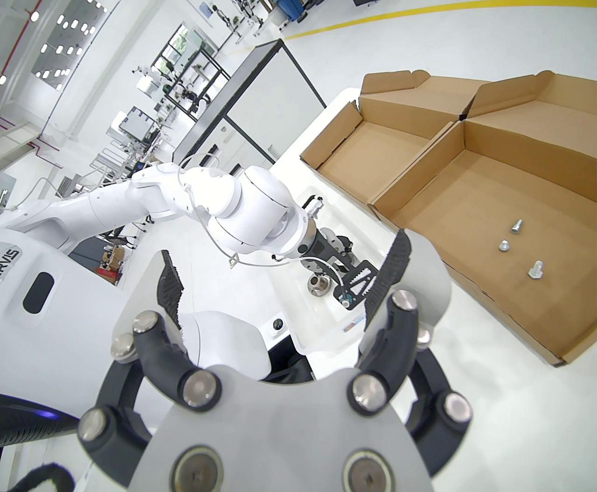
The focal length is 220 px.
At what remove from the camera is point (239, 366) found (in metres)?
0.453

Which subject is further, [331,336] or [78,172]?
[78,172]

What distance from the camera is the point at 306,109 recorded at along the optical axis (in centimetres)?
102.8

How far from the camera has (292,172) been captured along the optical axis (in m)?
0.761

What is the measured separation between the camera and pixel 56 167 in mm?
5024

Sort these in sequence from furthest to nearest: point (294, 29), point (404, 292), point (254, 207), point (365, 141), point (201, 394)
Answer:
point (294, 29) → point (365, 141) → point (254, 207) → point (404, 292) → point (201, 394)

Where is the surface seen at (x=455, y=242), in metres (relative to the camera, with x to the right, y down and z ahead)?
(0.276, 0.007, 0.348)

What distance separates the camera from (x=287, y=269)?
57.2 centimetres

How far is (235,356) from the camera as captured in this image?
0.464m

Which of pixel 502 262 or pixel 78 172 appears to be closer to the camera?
pixel 502 262

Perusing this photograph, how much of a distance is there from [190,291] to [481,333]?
2594 millimetres

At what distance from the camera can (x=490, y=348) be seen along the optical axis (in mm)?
267

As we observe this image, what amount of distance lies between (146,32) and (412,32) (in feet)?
18.082

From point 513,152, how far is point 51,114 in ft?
24.482

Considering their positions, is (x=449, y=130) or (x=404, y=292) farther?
(x=449, y=130)

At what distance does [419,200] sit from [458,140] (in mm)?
128

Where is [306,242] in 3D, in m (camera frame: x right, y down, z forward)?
(0.028, 0.006, 0.321)

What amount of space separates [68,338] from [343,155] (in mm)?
680

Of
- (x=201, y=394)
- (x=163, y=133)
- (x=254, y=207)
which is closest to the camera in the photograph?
(x=201, y=394)

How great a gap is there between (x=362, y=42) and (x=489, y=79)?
1653mm

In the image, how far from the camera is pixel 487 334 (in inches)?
10.84

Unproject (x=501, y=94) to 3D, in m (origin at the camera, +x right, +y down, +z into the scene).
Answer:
(0.384, -0.256, 0.353)

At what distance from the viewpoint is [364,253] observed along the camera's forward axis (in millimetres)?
451
